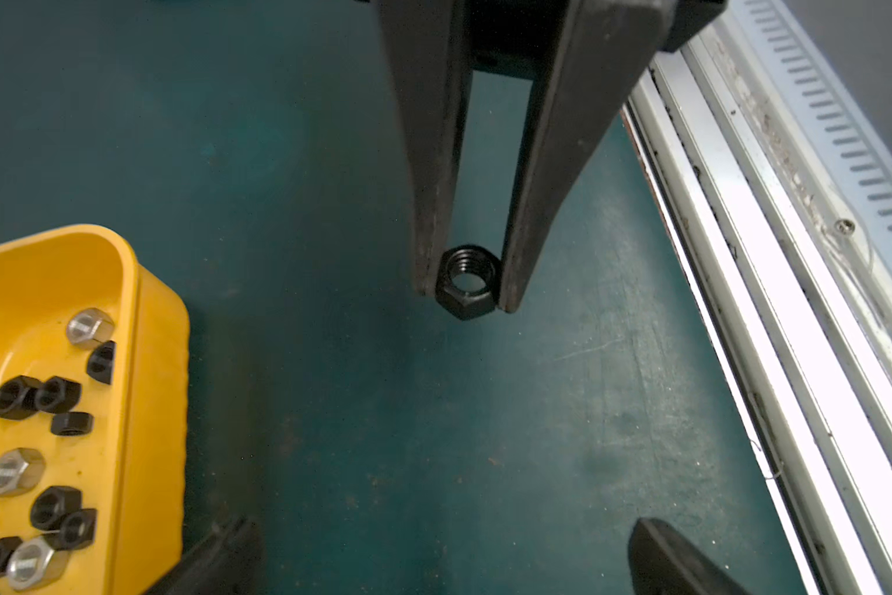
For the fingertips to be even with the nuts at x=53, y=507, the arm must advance 97 millimetres.
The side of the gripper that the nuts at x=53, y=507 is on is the left.
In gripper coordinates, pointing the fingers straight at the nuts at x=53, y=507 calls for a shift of 231 millimetres to the left and 110 millimetres down.
